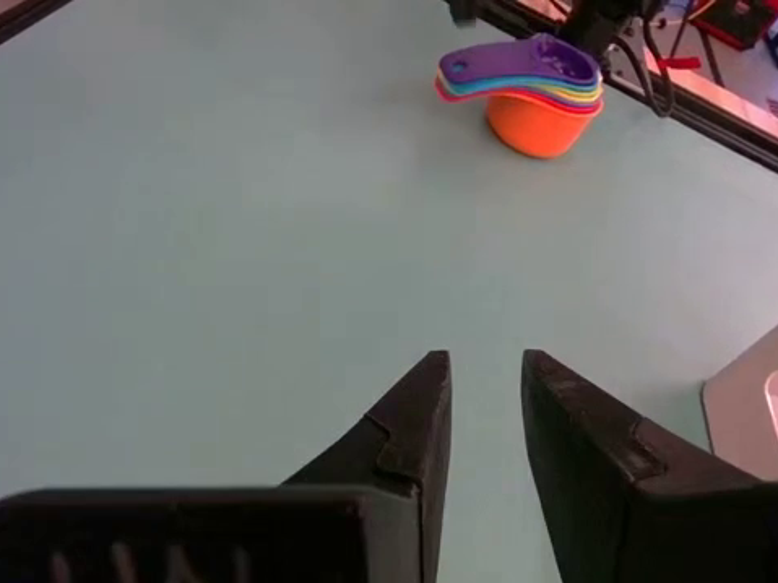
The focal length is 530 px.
**Question:** From this photo, how wide is the stacked measuring cups seen at column 523, row 90? Use meters. Leave out the unit.
**Answer:** 0.106

